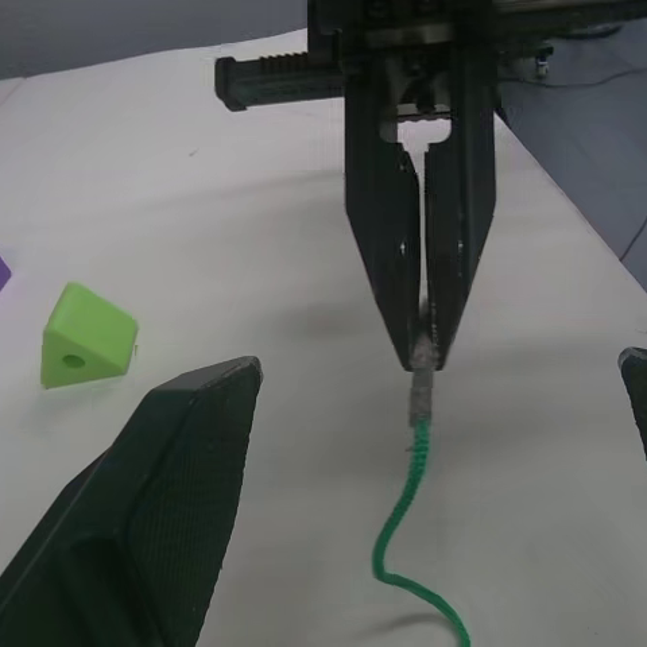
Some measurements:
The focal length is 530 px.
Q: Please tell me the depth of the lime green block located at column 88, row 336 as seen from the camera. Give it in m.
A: 0.197 meters
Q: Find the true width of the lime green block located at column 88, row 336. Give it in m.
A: 0.035 meters
